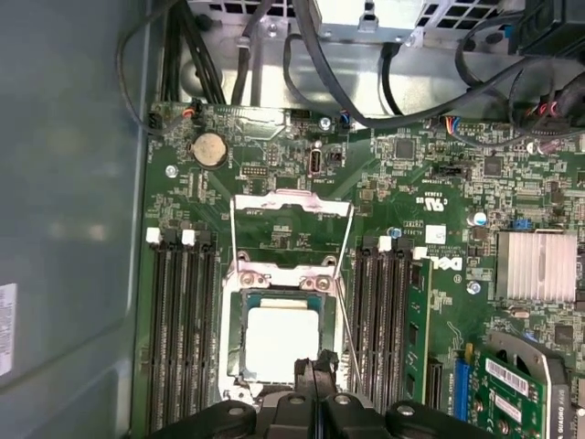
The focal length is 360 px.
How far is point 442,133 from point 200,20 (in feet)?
0.583

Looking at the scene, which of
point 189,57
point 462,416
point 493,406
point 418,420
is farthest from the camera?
point 189,57

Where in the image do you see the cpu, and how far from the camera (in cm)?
(281, 341), 21.9 cm

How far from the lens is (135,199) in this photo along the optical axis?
0.219 m

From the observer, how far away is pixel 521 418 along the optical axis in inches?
6.80

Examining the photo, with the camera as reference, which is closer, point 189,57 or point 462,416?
point 462,416

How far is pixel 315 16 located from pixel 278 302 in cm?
15.3

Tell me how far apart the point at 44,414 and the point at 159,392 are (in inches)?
3.41

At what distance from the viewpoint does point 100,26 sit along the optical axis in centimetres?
16.5

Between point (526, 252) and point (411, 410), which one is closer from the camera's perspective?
point (411, 410)

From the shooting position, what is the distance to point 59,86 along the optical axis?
0.136m

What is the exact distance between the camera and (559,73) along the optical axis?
0.227m

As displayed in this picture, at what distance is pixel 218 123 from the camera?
0.751 feet

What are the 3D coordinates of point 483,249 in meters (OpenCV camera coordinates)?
(0.124, 0.016, 0.231)

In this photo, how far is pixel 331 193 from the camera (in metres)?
0.230

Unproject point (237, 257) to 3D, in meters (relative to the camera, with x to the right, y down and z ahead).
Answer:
(-0.031, 0.019, 0.207)

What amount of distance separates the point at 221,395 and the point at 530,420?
166mm

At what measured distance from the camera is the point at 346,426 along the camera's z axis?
91 mm
